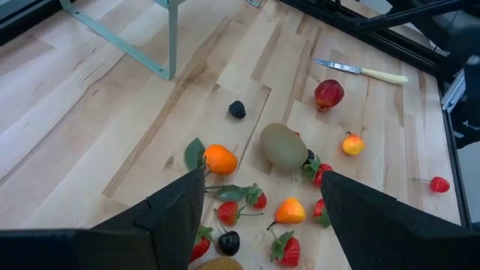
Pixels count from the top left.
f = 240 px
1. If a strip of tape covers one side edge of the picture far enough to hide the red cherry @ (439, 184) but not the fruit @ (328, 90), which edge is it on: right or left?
Right.
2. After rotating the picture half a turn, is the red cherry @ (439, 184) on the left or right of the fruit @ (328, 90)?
Left.
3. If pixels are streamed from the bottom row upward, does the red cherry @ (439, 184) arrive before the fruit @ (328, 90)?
Yes.
